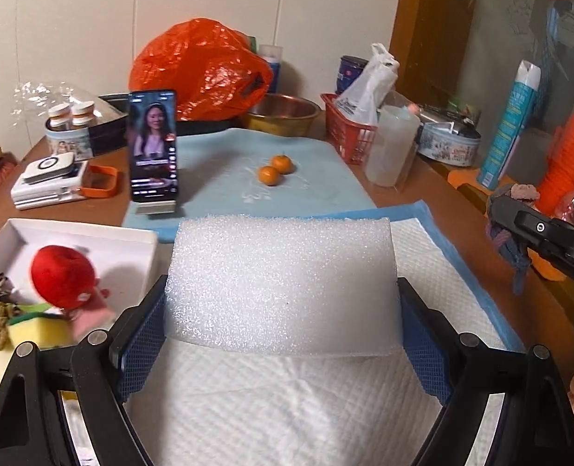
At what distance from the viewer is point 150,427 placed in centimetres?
18.0

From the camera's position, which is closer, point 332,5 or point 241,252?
point 241,252

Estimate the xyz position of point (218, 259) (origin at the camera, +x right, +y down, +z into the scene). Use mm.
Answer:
(-25, 10, 102)

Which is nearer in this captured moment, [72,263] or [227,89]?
[72,263]

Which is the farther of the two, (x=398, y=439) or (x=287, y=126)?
(x=287, y=126)

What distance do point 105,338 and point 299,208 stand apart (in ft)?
1.251

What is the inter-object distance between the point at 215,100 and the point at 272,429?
52.6 centimetres

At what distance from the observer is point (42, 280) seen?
17.3cm

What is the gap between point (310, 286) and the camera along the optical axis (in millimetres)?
101

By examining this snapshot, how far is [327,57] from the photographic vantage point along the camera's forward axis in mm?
733

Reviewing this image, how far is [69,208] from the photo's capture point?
1.156 ft

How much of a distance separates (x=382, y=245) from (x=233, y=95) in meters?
0.479

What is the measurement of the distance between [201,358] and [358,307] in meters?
0.199

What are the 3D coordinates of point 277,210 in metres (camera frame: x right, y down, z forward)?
(-0.014, -0.034, 0.425)

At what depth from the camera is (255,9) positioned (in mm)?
585

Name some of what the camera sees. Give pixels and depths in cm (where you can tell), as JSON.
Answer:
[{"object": "stand", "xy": [158, 208], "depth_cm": 37.5}, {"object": "red basket", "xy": [349, 132], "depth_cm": 52.6}, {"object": "white foam block", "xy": [281, 285], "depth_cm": 10.0}, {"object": "clear jug", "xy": [390, 150]}, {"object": "tin", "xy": [448, 141], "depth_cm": 61.5}, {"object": "metal bowl", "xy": [284, 113]}]

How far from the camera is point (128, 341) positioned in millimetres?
70

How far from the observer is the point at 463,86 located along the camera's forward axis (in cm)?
80.5
